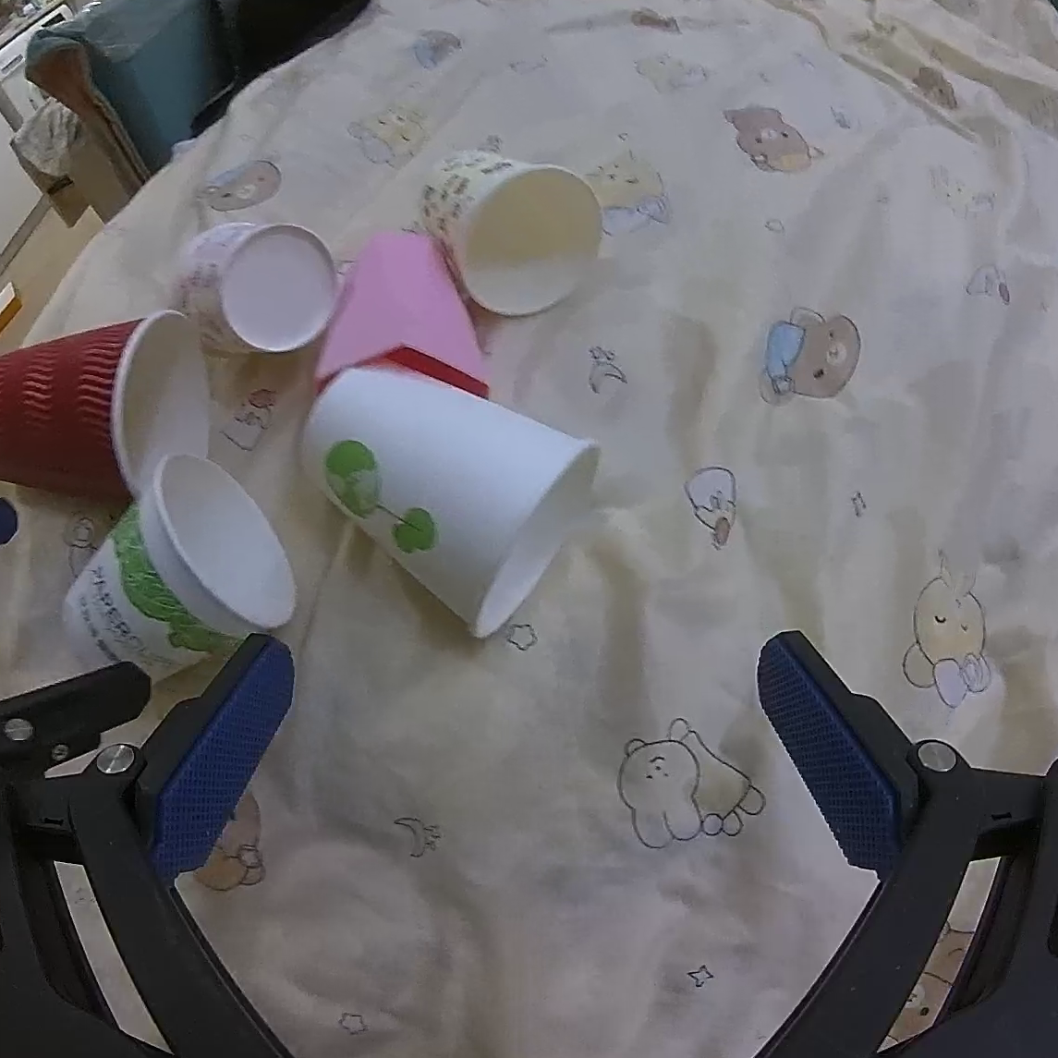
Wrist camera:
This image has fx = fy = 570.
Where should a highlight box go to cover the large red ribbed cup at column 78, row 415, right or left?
Left
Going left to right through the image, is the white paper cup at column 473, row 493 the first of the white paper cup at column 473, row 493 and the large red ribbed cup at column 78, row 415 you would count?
No
